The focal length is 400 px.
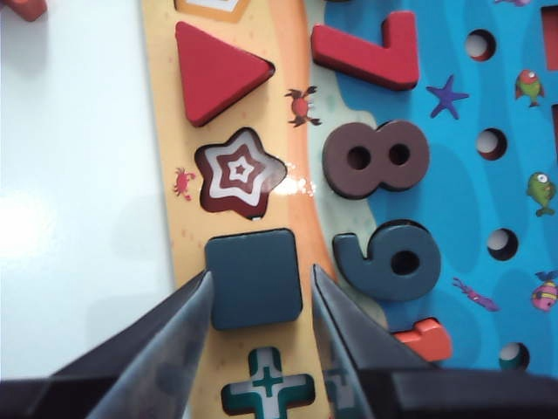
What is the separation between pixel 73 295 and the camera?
134 mm

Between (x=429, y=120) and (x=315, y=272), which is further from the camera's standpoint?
(x=429, y=120)

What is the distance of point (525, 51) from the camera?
0.14 meters

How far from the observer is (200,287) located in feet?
0.34

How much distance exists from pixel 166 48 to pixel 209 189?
0.161 feet

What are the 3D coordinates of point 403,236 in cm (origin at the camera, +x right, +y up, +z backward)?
(3.9, -1.0, -13.1)

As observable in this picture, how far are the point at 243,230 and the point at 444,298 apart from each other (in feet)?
0.24

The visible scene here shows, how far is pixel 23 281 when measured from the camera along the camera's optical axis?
0.13 meters

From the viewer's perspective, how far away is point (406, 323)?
13.7 cm

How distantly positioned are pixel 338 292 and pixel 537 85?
10.5 cm

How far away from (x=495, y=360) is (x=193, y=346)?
0.11 m

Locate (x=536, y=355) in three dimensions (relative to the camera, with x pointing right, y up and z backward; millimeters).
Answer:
(90, -52, -141)

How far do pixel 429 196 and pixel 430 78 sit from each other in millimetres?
40

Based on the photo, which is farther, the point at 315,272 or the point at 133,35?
the point at 133,35

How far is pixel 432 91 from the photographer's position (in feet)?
0.44

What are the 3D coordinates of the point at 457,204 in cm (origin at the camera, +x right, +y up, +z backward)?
(6.0, 0.1, -13.7)

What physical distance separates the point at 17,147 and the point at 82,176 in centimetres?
2.2

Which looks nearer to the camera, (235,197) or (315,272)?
(315,272)

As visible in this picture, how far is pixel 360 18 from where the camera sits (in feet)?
0.44

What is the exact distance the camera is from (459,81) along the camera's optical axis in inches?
5.35

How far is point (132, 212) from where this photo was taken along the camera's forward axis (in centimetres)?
13.8
